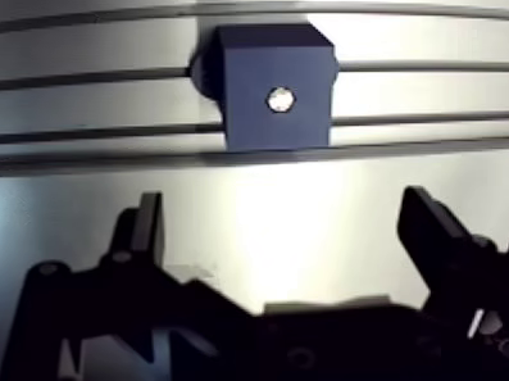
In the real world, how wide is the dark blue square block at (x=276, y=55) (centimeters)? Approx. 7.5 cm
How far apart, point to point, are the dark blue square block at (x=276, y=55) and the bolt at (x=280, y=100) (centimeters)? Approx. 3.1 cm
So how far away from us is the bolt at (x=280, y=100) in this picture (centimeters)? Approx. 32.8 cm
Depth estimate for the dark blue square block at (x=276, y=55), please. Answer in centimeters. Approx. 31.6 cm
